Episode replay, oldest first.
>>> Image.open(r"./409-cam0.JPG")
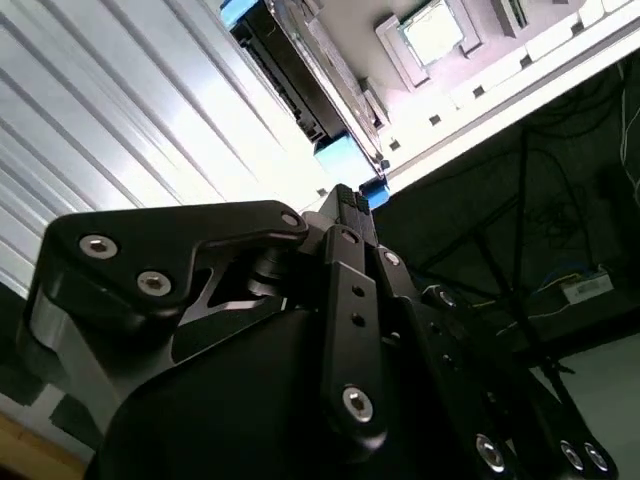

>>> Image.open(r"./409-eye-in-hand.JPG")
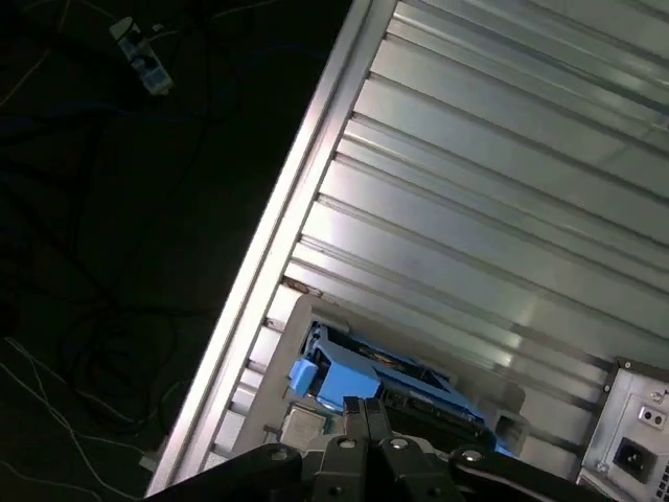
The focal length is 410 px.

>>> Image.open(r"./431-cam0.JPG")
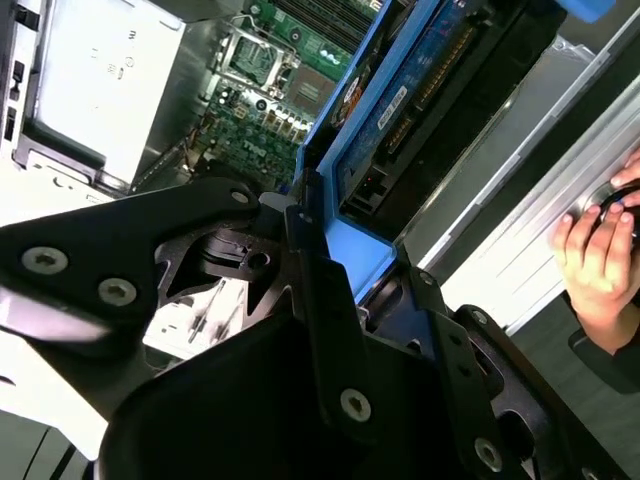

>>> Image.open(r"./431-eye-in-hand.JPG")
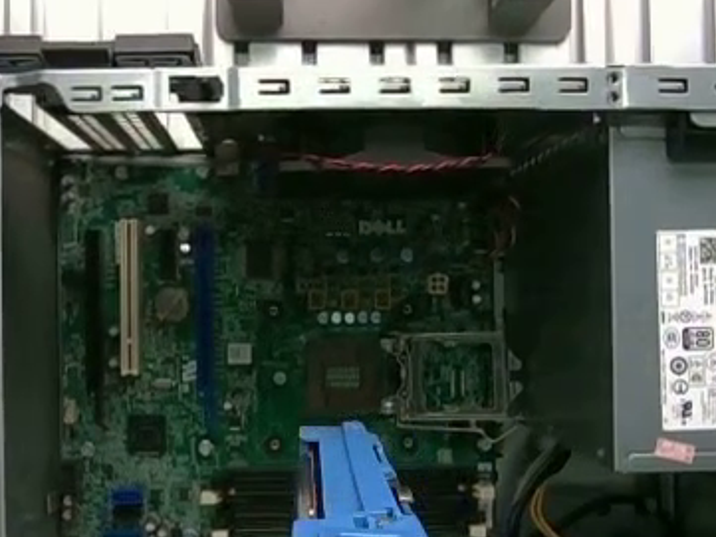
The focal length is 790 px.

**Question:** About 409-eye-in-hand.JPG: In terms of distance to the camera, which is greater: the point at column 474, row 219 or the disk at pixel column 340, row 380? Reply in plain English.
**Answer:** In terms of distance to the camera, between the point at column 474, row 219 and the disk at pixel column 340, row 380 the larger belongs to the point at column 474, row 219.

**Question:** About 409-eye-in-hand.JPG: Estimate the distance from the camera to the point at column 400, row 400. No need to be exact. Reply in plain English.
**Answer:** The point at column 400, row 400 is at a depth of 21 cm.

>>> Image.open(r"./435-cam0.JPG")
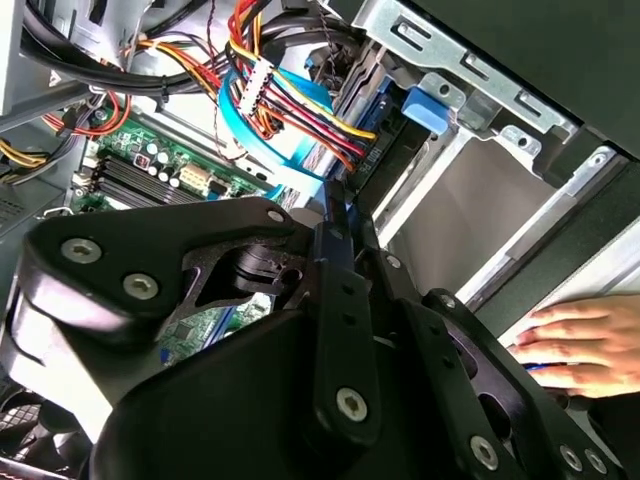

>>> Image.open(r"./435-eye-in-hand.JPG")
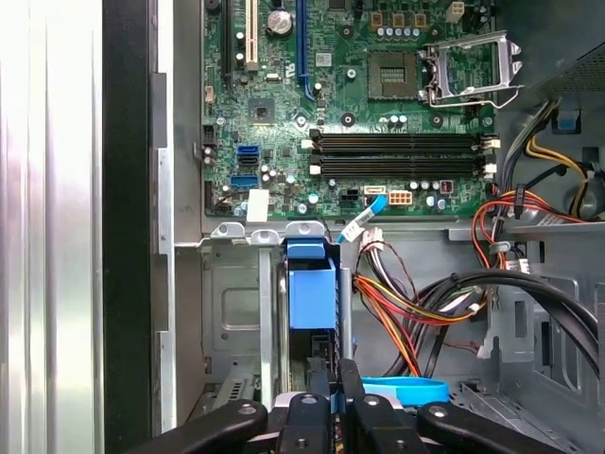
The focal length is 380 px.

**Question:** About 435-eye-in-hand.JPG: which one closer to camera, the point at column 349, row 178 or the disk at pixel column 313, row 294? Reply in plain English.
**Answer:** Looking at the point at column 349, row 178 and the disk at pixel column 313, row 294, what sits nearer the lens is the disk at pixel column 313, row 294.

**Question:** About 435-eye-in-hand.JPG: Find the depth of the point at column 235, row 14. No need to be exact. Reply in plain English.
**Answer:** The camera sees the point at column 235, row 14 at a depth of 31 cm.

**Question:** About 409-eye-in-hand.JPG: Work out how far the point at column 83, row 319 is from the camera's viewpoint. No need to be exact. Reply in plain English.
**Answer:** The point at column 83, row 319 appears at a camera distance of 117 cm.

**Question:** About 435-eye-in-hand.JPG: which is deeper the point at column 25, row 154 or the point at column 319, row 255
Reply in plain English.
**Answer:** As for the point at column 25, row 154 and the point at column 319, row 255, the farther away is the point at column 25, row 154.

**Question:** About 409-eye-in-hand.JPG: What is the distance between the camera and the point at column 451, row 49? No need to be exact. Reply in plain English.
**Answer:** The estimated depth of the point at column 451, row 49 from the camera is 37 cm.

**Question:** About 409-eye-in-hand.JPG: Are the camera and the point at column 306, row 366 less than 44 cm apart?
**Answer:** Yes

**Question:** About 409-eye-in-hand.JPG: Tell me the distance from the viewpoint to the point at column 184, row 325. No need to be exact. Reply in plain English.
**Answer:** The distance between the camera and the point at column 184, row 325 comes out to 117 cm.

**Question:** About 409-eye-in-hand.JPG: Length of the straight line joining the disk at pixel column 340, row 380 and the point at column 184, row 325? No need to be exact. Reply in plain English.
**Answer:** In the real scene, the disk at pixel column 340, row 380 and the point at column 184, row 325 are separated by 107 cm, point to point.

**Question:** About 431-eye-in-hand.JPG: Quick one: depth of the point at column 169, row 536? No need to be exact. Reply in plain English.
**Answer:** Along the camera's viewing axis, the point at column 169, row 536 is 43 cm out.

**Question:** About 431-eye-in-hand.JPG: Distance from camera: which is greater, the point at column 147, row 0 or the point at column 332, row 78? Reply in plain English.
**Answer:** Of the point at column 147, row 0 and the point at column 332, row 78, the one with the larger depth is the point at column 147, row 0.

